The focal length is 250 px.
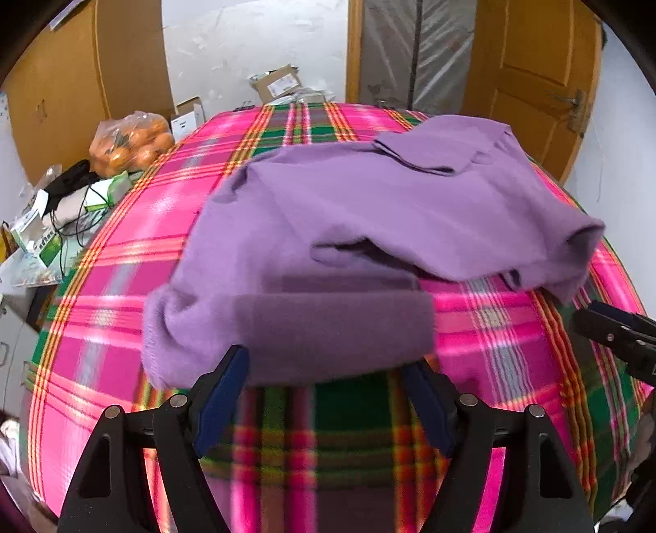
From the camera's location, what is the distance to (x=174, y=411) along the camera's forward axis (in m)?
0.064

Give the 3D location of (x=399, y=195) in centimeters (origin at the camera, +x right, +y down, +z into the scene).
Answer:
(6.5, -7.7, 21.0)

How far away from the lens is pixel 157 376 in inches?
4.06

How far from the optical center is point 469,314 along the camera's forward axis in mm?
144

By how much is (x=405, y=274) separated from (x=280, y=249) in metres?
0.080

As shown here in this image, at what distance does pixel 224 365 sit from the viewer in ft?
0.297

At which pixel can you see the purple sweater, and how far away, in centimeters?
[369,229], 12.1 centimeters

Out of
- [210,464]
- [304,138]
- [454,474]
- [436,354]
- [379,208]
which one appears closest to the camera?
[454,474]

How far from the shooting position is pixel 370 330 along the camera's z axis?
4.06 inches

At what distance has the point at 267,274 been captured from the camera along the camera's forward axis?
14.8 cm

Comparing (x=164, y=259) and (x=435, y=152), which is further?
(x=435, y=152)

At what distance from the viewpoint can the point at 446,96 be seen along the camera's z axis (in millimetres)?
1224

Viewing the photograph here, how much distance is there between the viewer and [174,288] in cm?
13.0

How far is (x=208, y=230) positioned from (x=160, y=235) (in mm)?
71

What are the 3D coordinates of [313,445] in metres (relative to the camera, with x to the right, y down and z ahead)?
(-0.006, 0.076, 0.100)

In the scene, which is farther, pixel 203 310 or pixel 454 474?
pixel 203 310

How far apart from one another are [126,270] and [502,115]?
5.116 feet
